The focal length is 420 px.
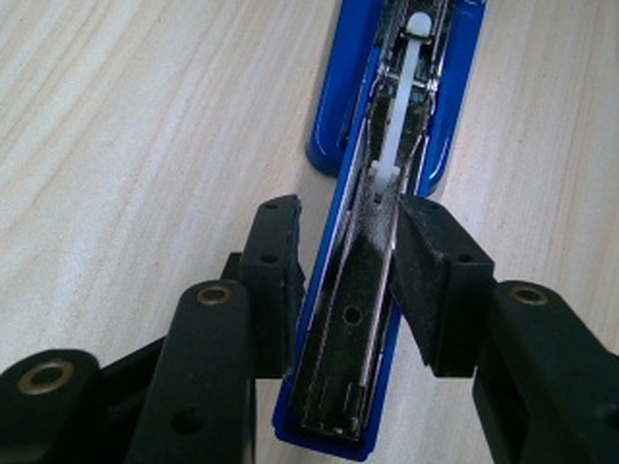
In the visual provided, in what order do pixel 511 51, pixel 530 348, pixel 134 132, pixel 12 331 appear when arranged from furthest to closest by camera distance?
pixel 511 51 > pixel 134 132 > pixel 12 331 > pixel 530 348

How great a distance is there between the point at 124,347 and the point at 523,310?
113 mm

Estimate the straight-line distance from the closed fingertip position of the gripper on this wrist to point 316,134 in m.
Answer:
0.053

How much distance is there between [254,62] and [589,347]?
5.65 inches

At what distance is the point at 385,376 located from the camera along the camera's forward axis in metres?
0.103

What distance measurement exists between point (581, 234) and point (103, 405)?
0.164m

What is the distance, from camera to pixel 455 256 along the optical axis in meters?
0.076

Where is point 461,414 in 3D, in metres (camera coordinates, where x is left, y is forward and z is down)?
(-0.049, 0.133, 0.059)

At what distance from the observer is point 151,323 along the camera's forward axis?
0.435ft

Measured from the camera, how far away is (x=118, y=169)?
14.5 centimetres

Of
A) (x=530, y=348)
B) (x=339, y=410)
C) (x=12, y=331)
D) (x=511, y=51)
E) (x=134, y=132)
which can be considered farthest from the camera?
(x=511, y=51)

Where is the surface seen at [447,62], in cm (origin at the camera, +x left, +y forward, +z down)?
(-5.2, 15.5, -6.3)

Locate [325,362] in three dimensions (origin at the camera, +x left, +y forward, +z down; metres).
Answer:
(-0.004, 0.100, 0.031)

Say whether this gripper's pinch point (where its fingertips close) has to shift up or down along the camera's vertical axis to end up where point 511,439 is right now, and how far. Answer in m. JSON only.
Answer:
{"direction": "down", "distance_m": 0.027}

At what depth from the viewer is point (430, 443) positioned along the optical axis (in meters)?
0.130

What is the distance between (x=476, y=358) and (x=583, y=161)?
0.126 metres

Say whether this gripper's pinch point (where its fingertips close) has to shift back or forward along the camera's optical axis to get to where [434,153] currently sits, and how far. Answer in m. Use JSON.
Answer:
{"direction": "forward", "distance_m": 0.030}

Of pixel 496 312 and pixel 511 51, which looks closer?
pixel 496 312

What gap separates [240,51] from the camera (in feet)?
0.529

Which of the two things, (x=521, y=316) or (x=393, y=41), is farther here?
(x=393, y=41)

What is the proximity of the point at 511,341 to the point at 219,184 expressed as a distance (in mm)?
109

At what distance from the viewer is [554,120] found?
0.167 metres

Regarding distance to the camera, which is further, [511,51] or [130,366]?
[511,51]

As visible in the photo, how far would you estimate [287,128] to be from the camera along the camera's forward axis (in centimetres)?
15.4

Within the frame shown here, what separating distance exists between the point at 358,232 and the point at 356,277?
0.036 ft

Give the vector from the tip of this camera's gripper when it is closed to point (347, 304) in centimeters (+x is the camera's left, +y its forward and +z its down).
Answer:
(0.4, -1.3, 1.1)

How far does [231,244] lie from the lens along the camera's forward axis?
0.463 feet
